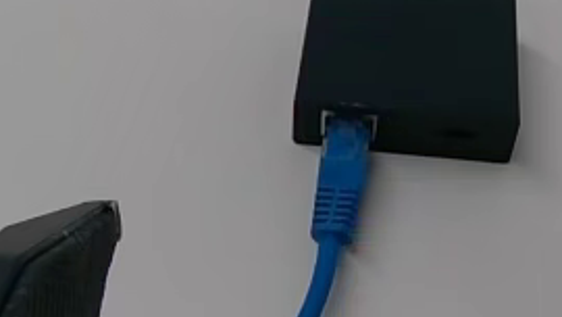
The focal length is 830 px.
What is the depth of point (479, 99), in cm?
19.6
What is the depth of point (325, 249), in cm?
18.0
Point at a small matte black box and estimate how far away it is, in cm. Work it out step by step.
Pixel: (415, 57)
Edges: (302, 58), (518, 78)
Apparent span = sqrt((518 - 302)^2 + (78 - 58)^2) = 217 px
True span ≈ 5.3 cm
Distance = focal length * true span / apparent span = 830 * 5.3 / 217 = 20.3 cm
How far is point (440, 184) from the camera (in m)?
0.20
